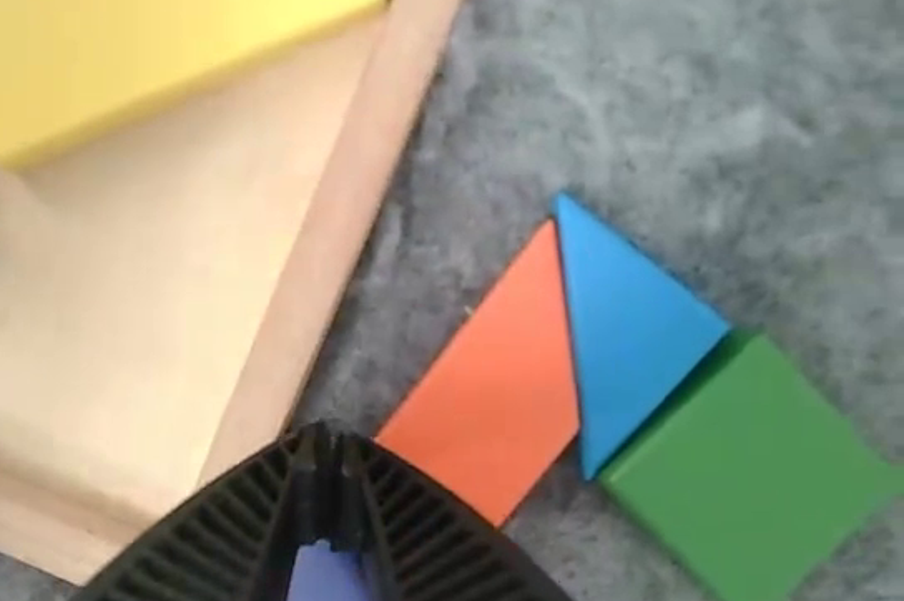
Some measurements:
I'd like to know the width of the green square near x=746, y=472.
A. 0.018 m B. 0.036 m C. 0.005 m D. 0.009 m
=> B
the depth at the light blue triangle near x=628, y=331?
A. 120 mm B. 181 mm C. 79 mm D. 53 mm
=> A
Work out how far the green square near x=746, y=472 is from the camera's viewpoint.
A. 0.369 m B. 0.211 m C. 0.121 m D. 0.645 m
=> C
